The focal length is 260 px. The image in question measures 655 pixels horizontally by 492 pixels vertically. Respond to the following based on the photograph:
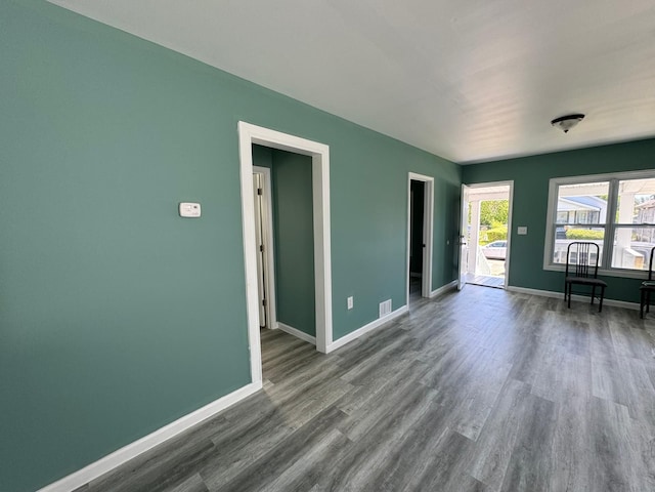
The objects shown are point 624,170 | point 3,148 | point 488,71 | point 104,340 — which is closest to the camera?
point 3,148

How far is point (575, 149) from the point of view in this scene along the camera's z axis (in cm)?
435

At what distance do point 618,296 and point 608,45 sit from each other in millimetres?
4377

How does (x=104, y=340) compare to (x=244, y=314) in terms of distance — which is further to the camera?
(x=244, y=314)

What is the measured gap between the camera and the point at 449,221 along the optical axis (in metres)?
5.27

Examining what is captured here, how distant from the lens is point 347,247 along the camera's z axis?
3025mm

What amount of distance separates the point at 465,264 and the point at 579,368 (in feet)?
11.8

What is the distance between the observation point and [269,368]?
8.48 feet

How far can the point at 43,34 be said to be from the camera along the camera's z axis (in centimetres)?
127

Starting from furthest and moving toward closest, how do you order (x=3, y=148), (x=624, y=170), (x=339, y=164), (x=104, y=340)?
(x=624, y=170), (x=339, y=164), (x=104, y=340), (x=3, y=148)

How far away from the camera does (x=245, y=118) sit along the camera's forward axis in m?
2.02

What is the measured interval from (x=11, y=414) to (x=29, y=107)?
1502 mm

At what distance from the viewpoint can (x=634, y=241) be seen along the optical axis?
4.05 m

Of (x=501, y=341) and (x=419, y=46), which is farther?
(x=501, y=341)

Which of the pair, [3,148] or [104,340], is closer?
[3,148]

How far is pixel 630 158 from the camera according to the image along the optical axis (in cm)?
395

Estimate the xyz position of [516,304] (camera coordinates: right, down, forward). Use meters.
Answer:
(3.20, 1.00, 4.34)

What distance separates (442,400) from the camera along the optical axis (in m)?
2.11

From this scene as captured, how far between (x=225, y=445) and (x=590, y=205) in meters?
6.12

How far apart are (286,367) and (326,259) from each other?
1172 millimetres

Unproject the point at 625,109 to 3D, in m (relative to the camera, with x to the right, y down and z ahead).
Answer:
(3.09, -1.42, 2.66)

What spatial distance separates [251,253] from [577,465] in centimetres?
250

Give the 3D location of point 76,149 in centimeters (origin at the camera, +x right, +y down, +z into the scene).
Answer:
(-134, -52, 137)
